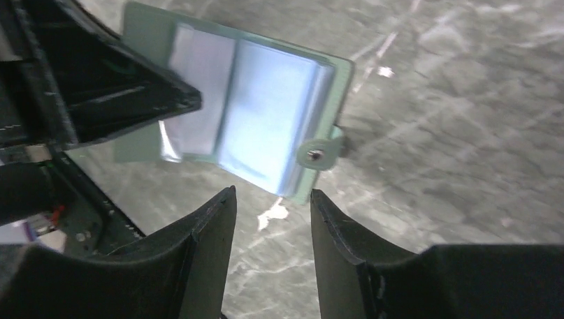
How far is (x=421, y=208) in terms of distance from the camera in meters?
0.190

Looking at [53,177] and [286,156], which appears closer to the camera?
[286,156]

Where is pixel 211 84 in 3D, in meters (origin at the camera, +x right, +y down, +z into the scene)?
(-0.049, -0.052, 0.210)

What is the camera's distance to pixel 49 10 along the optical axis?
0.444 ft

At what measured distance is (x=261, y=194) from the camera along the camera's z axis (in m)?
0.240

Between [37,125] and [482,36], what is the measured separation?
23.2 centimetres

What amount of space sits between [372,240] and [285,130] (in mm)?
131

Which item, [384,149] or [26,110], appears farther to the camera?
[384,149]

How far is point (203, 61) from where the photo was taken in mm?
200

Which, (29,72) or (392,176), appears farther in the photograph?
(392,176)

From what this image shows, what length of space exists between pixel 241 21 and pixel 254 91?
5.3 cm

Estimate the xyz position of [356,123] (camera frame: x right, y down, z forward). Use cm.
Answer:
(4.8, -2.4, 19.6)

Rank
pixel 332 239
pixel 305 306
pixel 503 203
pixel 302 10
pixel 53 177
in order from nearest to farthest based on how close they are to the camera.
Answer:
pixel 332 239, pixel 503 203, pixel 302 10, pixel 305 306, pixel 53 177

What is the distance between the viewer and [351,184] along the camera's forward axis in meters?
0.206

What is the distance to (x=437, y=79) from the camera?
0.561 feet

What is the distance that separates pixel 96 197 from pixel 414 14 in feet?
1.140

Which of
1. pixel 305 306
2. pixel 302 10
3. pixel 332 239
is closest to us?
pixel 332 239

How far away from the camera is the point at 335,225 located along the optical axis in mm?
95

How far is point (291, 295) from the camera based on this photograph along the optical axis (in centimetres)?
24.8

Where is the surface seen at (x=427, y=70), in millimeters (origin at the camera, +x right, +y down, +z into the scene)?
(83, -51, 172)

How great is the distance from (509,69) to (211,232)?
0.169 meters

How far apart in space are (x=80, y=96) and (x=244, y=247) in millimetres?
165

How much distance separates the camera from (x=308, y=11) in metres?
0.194
